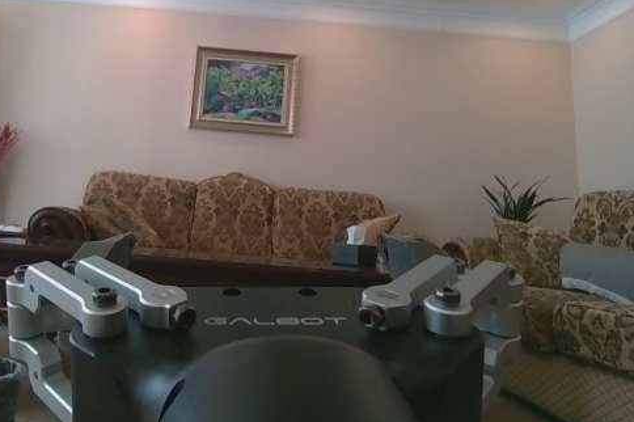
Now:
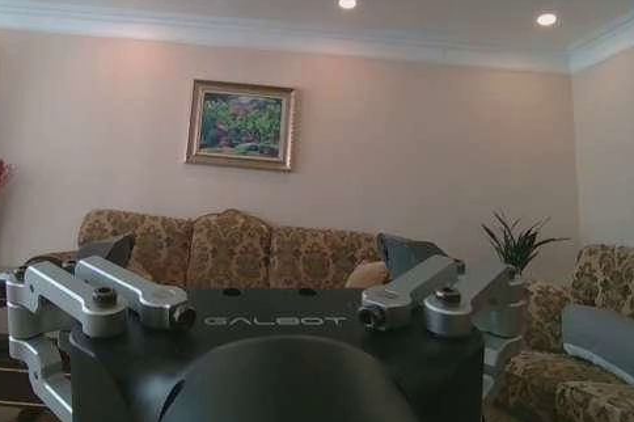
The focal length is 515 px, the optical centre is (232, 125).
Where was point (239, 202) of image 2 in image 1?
[242, 165]
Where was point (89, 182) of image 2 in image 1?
[94, 147]
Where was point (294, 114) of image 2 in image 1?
[296, 81]
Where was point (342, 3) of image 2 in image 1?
out of view
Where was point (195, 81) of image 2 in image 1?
[199, 48]
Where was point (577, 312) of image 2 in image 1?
[574, 249]
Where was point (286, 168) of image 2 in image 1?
[288, 133]
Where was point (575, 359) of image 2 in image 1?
[573, 290]
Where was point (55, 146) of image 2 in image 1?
[61, 111]
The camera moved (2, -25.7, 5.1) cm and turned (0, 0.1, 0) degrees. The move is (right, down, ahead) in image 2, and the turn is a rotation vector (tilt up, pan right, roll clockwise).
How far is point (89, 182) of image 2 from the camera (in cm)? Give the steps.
Match in image 1: (94, 147)
Lens distortion: small
With the camera's turn undone = (94, 147) rotated by (0, -0.1, 0) degrees = (93, 147)
Shift in y = 147 − 182 = -35 px
Pixels from centre = 147 − 125 = 22 px
Depth = (focal length × move down − pixels from centre × move ahead) ÷ shift = (515 × (-25.7) − 22 × 5.1) ÷ (-35) = (-13235.5 − 112.2) ÷ (-35) = -13347.7 ÷ (-35) = 381.4 cm
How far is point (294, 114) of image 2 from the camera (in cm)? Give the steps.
Match in image 1: (296, 81)
Lens distortion: small
With the camera's turn undone = (296, 81) rotated by (0, -0.1, 0) degrees = (295, 81)
Shift in y = 81 − 114 = -33 px
Pixels from centre = 81 − 125 = -44 px
Depth = (focal length × move down − pixels from centre × move ahead) ÷ shift = (515 × (-25.7) − (-44) × 5.1) ÷ (-33) = (-13235.5 − (-224.4)) ÷ (-33) = -13011.1 ÷ (-33) = 394.3 cm
